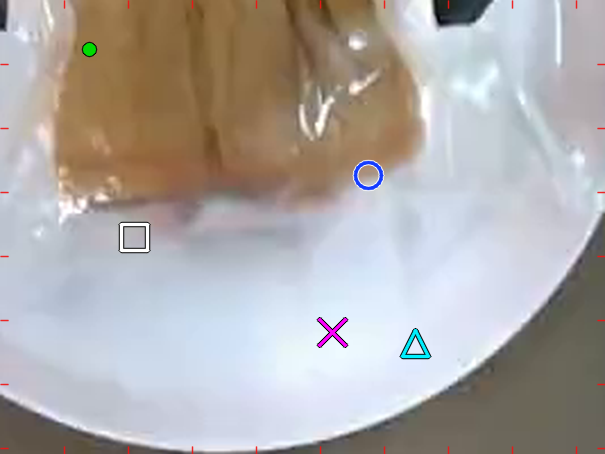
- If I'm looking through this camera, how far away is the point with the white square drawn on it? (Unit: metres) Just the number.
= 0.192
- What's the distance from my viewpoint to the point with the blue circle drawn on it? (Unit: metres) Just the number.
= 0.203
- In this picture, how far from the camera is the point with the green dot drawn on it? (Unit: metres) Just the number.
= 0.180
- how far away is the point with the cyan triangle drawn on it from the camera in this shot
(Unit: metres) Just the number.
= 0.202
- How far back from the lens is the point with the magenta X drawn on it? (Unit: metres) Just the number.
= 0.200
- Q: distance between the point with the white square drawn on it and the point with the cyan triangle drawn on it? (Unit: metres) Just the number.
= 0.067
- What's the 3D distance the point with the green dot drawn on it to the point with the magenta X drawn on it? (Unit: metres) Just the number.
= 0.081
